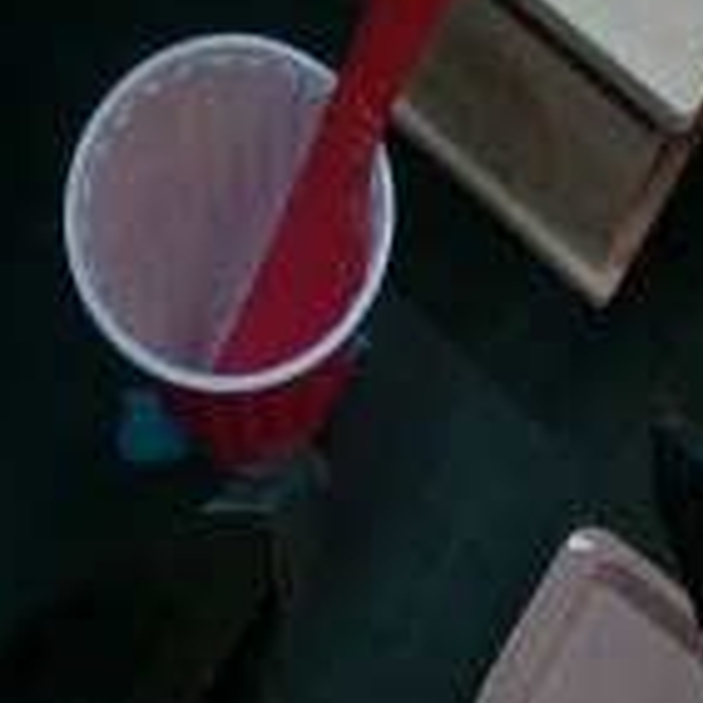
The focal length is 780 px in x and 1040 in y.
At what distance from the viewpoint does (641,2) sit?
285mm

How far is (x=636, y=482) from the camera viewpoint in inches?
12.84

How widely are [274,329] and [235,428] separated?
0.160 feet

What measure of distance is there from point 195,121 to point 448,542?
15.6cm

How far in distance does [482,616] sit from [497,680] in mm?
24

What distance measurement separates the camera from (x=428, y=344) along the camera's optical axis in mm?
349

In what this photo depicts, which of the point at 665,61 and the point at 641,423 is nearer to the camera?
the point at 665,61

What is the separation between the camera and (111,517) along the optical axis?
0.32 m

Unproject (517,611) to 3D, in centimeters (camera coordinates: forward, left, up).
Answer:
(30.6, -6.7, -7.9)

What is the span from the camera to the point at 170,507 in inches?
12.68

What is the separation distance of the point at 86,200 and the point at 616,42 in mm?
187

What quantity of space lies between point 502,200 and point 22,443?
223mm

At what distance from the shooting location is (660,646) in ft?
0.98

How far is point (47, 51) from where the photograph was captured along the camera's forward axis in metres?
0.41

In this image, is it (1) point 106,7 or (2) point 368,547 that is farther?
(1) point 106,7

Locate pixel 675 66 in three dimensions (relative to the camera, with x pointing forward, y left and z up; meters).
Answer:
(0.273, -0.119, 0.079)

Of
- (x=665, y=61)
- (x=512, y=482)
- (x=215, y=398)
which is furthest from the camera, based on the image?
(x=512, y=482)

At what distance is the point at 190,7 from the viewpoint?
0.42 metres

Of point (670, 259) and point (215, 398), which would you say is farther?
point (670, 259)

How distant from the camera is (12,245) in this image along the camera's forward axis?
365mm

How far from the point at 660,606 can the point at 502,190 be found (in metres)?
0.16

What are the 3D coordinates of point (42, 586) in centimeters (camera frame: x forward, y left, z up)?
(31.2, 11.6, -6.7)

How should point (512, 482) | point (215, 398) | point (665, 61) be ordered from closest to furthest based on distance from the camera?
1. point (215, 398)
2. point (665, 61)
3. point (512, 482)
